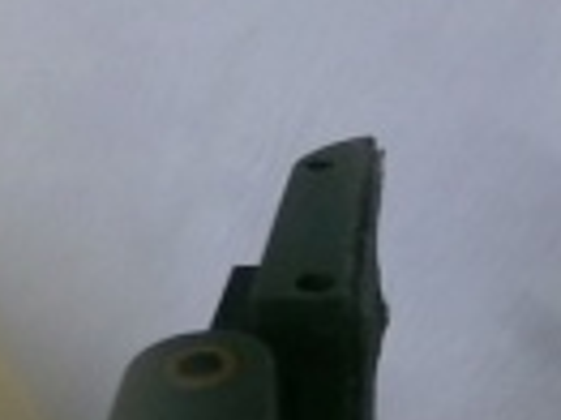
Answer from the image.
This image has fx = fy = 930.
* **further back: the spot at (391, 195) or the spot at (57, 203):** The spot at (57, 203).
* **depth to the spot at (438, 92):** 18 cm.
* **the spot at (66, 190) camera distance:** 20 cm.
